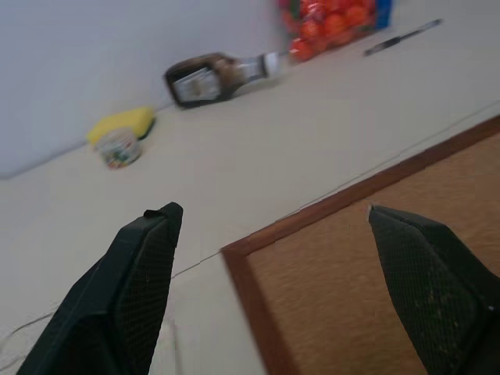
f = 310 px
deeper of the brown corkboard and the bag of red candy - the bag of red candy
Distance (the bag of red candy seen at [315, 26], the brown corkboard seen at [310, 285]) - 46 centimetres
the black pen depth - 49 centimetres
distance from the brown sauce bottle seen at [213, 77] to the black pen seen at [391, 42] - 30 centimetres
